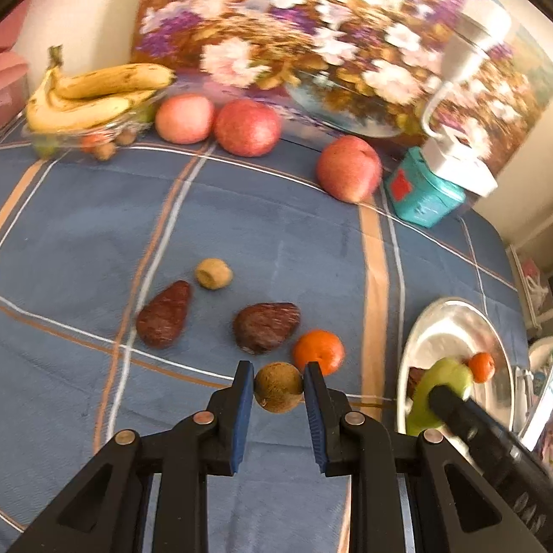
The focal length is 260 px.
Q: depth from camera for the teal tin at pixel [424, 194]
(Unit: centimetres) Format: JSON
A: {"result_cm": 25.7}
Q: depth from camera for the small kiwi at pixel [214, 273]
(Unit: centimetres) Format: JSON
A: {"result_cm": 18.7}
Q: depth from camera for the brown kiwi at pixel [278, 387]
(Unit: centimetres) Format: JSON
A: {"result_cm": 10.8}
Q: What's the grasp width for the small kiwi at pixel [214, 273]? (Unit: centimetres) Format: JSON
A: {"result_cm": 2.6}
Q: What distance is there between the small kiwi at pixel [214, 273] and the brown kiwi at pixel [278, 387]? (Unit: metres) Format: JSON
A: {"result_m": 0.108}
